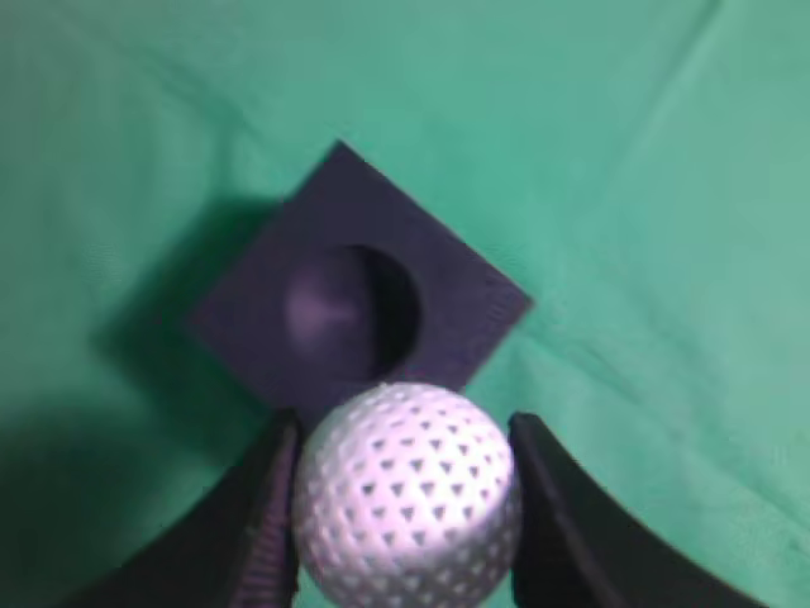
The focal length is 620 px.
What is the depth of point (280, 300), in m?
0.20
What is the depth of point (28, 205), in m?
0.31
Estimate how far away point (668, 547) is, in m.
0.07
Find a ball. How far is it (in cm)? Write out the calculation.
Position in the image: (406, 494)
Opposite edges: (294, 495), (519, 495)
Size in the image = 519 - 294 = 225 px
True size ≈ 3.5 cm
Distance = focal length × true size / size in the image = 620 × 3.5 / 225 = 9.6 cm
